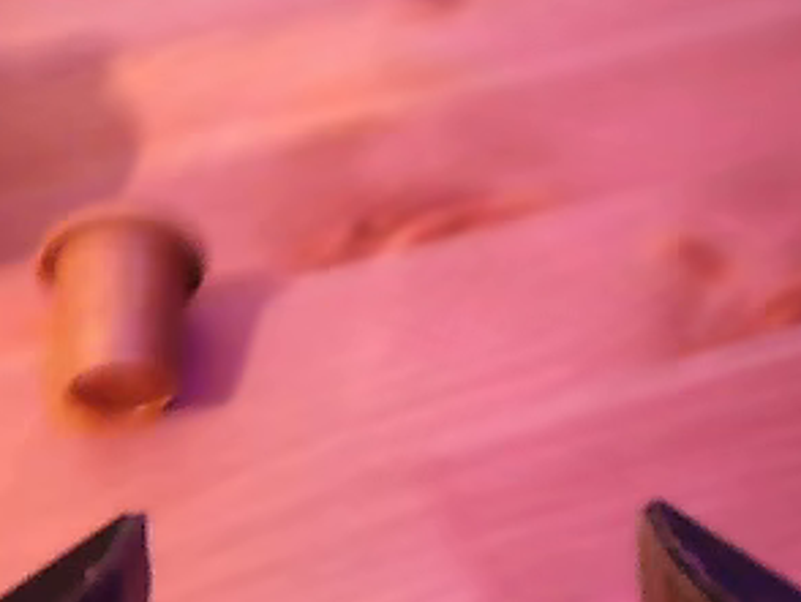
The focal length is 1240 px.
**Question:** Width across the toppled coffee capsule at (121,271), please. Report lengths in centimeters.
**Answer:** 2.3 cm

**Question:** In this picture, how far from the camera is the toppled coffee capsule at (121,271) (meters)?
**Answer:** 0.222 m

